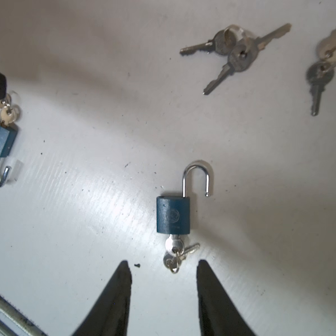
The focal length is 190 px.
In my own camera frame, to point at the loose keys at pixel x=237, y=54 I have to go up.
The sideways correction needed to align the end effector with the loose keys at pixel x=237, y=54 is 2.1 inches right.
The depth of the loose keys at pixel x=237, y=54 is 5.2 inches.
